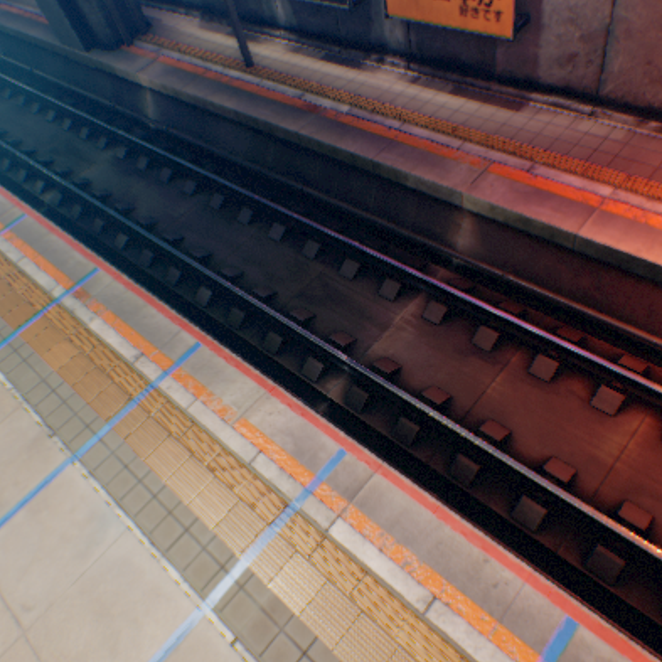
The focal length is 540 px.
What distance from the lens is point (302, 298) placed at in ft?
33.1

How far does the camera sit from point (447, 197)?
30.7 ft

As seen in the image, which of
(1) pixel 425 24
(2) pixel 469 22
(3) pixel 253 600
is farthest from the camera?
(1) pixel 425 24

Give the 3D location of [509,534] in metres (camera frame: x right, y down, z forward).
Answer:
(2.36, 2.71, 6.86)

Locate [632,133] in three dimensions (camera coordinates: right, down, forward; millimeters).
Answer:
(5012, -3241, 8924)

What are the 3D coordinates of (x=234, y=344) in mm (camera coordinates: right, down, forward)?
(-1751, 281, 10032)

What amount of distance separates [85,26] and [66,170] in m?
4.32

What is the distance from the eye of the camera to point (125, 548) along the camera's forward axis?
6.47 meters

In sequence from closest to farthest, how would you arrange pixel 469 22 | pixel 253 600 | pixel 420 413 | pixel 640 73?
pixel 253 600 < pixel 420 413 < pixel 640 73 < pixel 469 22

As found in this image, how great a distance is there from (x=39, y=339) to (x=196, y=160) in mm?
6447

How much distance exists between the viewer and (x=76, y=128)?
1624 cm

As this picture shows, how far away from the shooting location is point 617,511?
252 inches

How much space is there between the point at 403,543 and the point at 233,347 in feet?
17.6

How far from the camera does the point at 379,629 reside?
5.28 meters

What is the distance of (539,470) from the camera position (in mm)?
7099

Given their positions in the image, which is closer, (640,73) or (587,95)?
(640,73)

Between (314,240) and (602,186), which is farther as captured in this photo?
(314,240)

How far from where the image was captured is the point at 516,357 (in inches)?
325

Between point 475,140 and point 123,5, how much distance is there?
11.3m

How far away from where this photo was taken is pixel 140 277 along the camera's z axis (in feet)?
38.8

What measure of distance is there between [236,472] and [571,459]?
448 centimetres

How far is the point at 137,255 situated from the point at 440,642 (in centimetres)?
987

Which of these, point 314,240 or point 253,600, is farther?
point 314,240
